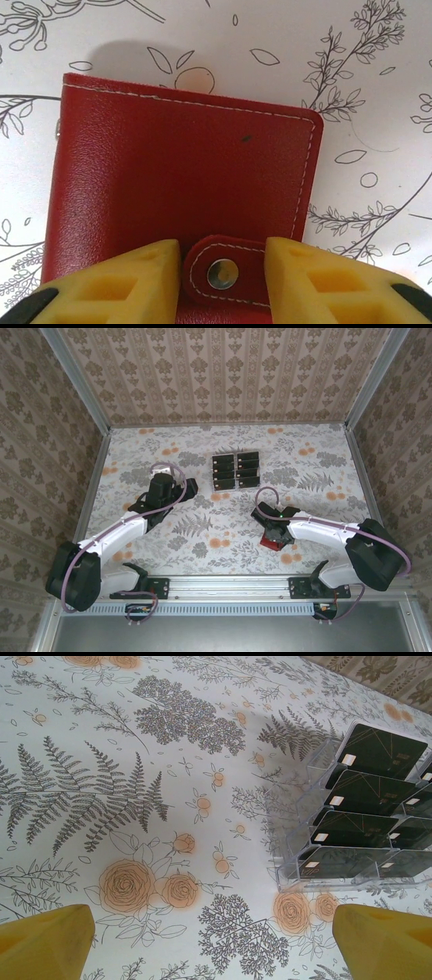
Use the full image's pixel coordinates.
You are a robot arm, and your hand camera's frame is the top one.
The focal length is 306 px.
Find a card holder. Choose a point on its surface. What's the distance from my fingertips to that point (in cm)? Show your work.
Where the fingertips would meet: at (223, 252), depth: about 9.3 cm
Card holder: at (186, 168), depth: about 8.7 cm
Forward = object depth - fingertip depth = 8.7 - 9.3 = -0.6 cm
Right of the fingertips: about -1.1 cm
Down from the fingertips: about -2.7 cm
Total distance = sqrt(forward^2 + right^2 + down^2) = sqrt((-0.6)^2 + (-1.1)^2 + (-2.7)^2) = 3.0 cm
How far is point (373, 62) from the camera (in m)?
0.101
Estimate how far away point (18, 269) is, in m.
0.099
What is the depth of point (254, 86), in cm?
9.9
